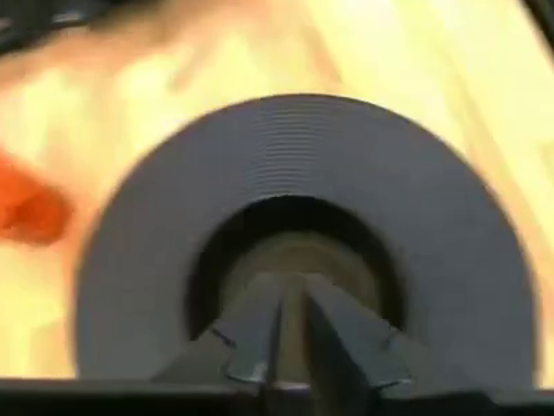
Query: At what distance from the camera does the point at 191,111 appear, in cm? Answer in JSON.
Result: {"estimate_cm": 44.8}
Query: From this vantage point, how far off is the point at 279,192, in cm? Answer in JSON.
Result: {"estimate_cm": 40.1}
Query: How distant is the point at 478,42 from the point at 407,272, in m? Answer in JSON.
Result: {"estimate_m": 0.224}
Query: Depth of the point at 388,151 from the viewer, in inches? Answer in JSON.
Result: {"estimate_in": 15.6}
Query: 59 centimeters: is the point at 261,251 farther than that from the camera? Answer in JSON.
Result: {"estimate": false}
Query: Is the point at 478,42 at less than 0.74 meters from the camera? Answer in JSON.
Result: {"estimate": true}
